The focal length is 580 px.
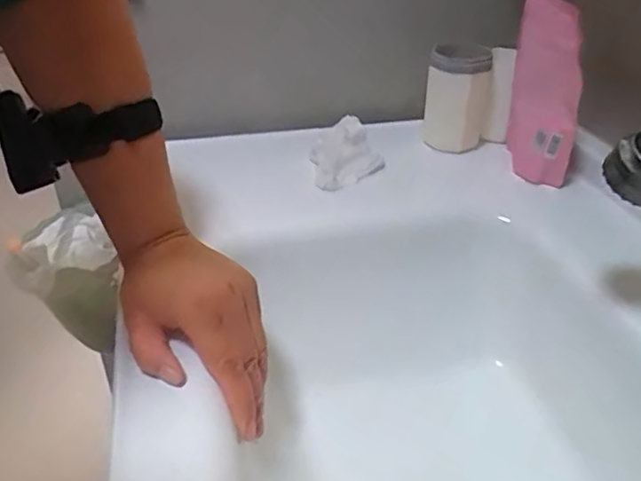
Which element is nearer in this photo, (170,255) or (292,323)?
(170,255)

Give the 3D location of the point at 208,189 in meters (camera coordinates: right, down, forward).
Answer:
(-0.121, -0.055, 0.625)

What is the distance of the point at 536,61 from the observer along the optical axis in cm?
62.2

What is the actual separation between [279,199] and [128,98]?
0.709 feet

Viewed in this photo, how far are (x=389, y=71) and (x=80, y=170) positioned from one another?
412 mm

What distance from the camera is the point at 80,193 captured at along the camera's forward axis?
683mm

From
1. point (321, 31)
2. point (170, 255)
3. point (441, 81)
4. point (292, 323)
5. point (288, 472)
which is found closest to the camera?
point (170, 255)

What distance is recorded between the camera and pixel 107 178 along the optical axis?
41.8 centimetres

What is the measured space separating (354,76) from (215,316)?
463mm

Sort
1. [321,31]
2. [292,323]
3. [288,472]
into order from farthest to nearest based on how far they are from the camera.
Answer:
1. [321,31]
2. [292,323]
3. [288,472]

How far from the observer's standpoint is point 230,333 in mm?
390

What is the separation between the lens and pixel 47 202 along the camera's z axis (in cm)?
132.7

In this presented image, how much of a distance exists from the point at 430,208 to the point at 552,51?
0.660ft

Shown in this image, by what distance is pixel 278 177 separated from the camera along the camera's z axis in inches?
24.76

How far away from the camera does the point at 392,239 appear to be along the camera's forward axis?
58.0 cm

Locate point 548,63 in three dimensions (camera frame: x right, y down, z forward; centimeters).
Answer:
(23.8, -18.5, 60.8)

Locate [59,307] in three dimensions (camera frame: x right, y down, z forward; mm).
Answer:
(-286, 73, 636)

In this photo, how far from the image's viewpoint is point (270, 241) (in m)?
0.590

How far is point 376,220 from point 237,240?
14.3cm

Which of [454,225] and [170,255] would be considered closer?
[170,255]

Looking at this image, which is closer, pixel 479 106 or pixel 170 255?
pixel 170 255

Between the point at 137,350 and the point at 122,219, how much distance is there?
10.4 centimetres

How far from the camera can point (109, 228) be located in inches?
17.03
